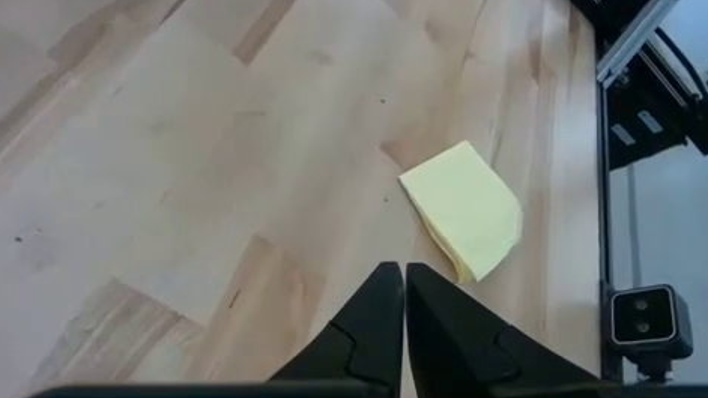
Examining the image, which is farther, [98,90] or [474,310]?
[98,90]

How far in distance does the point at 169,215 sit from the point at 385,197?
12.6cm

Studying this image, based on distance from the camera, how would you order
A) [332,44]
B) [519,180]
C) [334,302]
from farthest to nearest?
[519,180]
[332,44]
[334,302]

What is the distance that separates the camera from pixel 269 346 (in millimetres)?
209

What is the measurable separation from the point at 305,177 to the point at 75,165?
0.346ft

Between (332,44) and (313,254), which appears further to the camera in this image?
(332,44)

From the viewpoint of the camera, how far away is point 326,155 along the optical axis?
26.9 centimetres

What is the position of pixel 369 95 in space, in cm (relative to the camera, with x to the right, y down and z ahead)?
(1.0, -6.6, 30.9)

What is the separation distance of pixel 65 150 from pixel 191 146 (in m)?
0.051

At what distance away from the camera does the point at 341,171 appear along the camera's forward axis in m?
0.271

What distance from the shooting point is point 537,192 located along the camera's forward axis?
38.9cm

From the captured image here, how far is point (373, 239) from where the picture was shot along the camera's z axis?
0.876ft

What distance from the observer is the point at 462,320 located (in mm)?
75

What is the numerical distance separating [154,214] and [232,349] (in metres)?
0.064

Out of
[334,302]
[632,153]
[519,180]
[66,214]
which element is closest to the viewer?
[66,214]

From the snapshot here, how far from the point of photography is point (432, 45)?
1.233ft

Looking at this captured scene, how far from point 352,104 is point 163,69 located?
11.3 centimetres

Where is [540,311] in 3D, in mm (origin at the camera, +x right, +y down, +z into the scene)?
(129, 78, 333)

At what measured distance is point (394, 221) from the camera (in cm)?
28.2

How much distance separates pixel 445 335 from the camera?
0.237ft

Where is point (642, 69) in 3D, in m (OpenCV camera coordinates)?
(0.403, -0.181, 0.670)

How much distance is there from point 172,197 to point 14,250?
59 millimetres

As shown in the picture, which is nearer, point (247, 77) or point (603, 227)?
point (247, 77)
